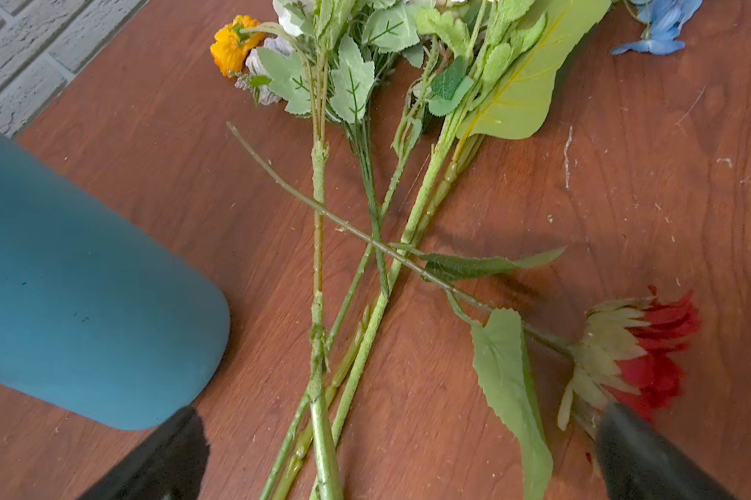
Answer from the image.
If your gaze crosses the photo side to side and lands on the red bloom near (637, 351) later than the loose flowers near (352, 80), which edge is it heading toward, right or left?
(A) right
(B) left
A
If the loose flowers near (352, 80) is nudged a bit to the left in the camera view, does the horizontal gap between it and the red bloom near (637, 351) shrink?
(A) yes
(B) no
B
If a ripple spread out evenly in all directions from the camera, which object would it pass first, the red bloom near (637, 351) or the loose flowers near (352, 80)?
(A) the red bloom
(B) the loose flowers
A
